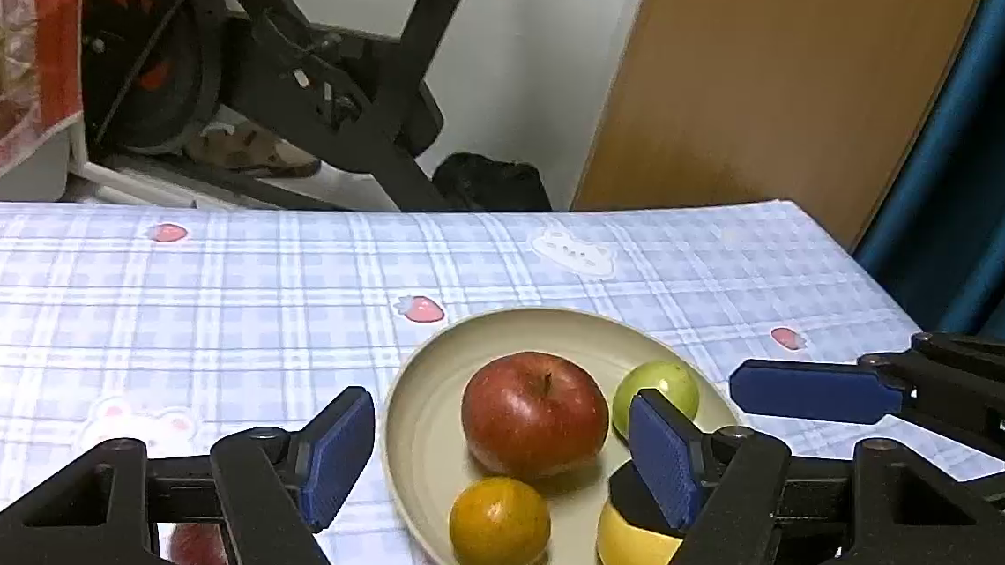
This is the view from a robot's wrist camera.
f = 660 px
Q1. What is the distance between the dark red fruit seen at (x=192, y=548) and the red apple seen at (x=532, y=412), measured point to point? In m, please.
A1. 0.151 meters.

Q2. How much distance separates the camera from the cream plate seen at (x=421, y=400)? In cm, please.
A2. 32.9 centimeters.

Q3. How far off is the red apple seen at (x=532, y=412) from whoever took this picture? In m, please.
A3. 0.279 meters.

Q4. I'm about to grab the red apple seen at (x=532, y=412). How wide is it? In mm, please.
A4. 67 millimeters.

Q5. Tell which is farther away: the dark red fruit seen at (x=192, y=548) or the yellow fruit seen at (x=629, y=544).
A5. The yellow fruit.

